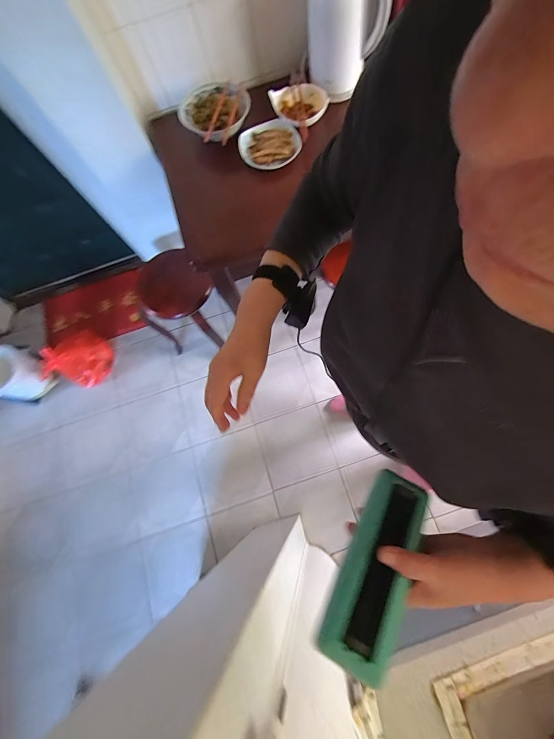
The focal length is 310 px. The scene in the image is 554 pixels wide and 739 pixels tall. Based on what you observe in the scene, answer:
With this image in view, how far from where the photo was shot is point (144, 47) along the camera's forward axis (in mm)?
871

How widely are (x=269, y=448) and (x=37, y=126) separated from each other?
1389 millimetres

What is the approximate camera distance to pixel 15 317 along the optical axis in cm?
171.3

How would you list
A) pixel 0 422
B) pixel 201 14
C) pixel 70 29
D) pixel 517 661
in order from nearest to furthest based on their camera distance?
pixel 517 661
pixel 70 29
pixel 201 14
pixel 0 422

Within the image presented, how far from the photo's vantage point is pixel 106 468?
1472 millimetres

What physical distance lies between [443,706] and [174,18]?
1.670 m

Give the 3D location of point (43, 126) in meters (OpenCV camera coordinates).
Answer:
(-0.729, -0.768, 1.018)

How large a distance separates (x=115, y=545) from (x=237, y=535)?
0.524 metres

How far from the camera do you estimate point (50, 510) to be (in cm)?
147.1

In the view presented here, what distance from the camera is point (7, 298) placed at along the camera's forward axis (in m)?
1.616

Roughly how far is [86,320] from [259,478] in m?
1.175

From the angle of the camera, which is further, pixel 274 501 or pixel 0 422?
pixel 0 422

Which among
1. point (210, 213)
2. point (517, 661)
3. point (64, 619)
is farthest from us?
point (64, 619)

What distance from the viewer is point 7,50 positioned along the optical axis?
2.659 feet

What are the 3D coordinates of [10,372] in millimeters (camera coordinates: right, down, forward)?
(-1181, 12, 1479)

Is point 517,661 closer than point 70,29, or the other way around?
point 517,661

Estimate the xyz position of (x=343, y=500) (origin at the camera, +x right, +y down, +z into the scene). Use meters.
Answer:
(0.288, 0.550, 1.299)

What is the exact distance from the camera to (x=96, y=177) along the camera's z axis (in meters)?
1.176

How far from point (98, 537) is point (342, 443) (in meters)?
1.126

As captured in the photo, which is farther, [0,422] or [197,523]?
[0,422]

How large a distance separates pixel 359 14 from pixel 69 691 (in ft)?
7.370

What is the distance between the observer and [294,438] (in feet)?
4.596

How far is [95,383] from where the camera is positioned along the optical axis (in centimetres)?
156.2
